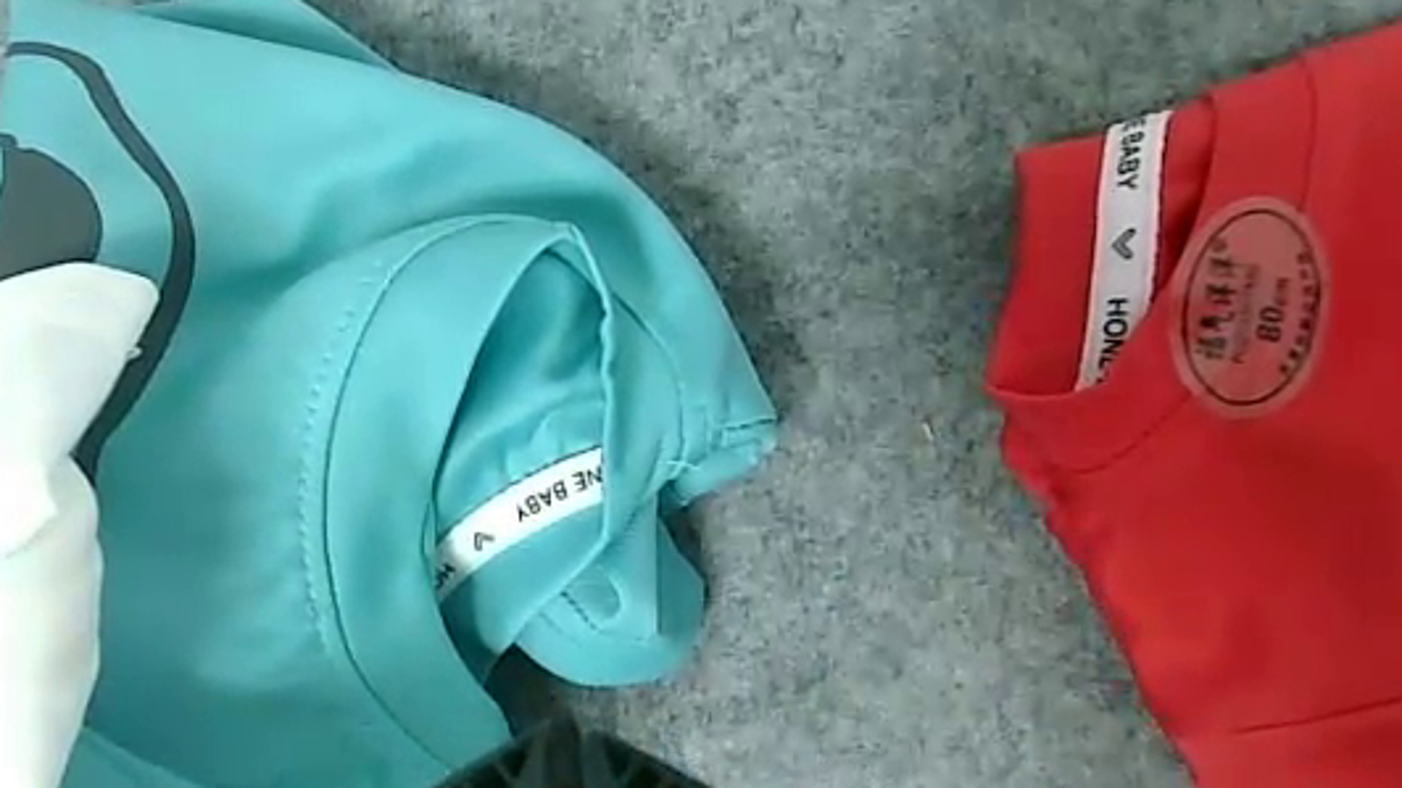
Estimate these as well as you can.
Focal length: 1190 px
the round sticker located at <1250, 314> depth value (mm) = 217
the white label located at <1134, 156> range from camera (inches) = 8.6
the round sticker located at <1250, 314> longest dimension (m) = 0.039
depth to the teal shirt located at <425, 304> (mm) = 210
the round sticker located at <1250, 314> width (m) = 0.026
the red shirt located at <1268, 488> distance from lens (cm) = 21.9
